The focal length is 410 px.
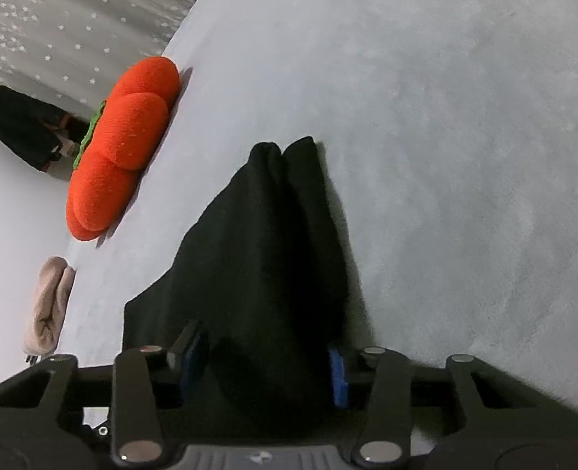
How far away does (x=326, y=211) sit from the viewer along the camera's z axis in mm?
171

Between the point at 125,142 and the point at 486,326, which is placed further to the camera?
the point at 125,142

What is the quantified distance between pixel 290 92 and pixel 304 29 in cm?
7.5

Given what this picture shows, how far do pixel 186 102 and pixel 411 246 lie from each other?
529 mm

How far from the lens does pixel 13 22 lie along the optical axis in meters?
1.967

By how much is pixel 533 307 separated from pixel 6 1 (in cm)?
299.2

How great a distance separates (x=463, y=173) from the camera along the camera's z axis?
133 mm

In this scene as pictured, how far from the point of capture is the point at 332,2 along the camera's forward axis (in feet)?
0.930

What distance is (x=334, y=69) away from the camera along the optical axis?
23.7 centimetres

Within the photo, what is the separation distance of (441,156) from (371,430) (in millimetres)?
111

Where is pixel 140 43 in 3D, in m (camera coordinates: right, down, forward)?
(-0.932, -1.232, 2.290)

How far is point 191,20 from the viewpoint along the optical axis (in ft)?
3.551

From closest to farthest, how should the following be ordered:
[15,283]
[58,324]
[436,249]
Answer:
[436,249] → [58,324] → [15,283]

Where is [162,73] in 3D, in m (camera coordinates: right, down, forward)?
(-0.214, -0.279, 0.643)

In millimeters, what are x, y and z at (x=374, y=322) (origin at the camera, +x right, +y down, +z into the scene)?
(30, 31, 140)

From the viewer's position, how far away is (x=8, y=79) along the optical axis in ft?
7.286

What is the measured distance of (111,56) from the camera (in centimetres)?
230.8

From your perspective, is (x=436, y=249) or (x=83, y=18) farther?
(x=83, y=18)

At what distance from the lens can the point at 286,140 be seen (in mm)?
255

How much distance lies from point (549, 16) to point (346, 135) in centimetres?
11.5

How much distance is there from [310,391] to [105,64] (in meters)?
2.777

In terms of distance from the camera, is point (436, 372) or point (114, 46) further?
point (114, 46)

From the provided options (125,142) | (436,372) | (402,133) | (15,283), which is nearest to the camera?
(436,372)
